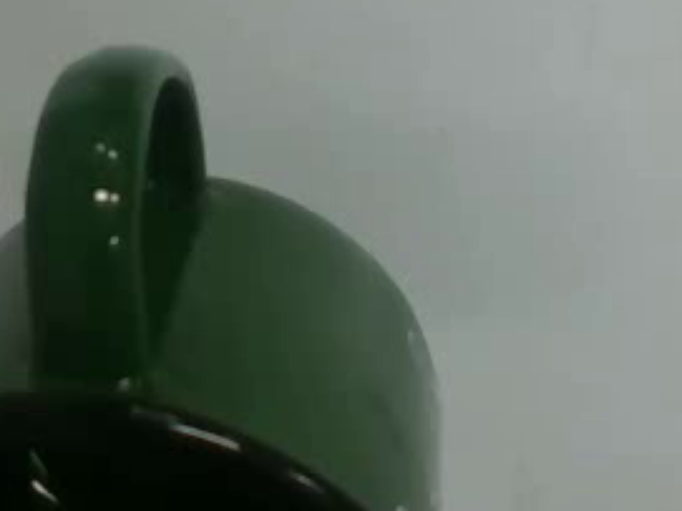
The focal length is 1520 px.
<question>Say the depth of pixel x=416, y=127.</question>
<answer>The depth is 28.3 centimetres.</answer>
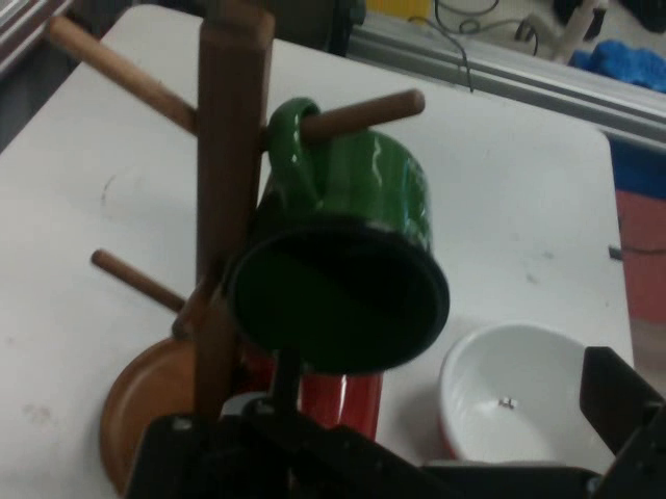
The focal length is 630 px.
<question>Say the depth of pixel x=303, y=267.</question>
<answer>The depth is 32.3 centimetres.</answer>
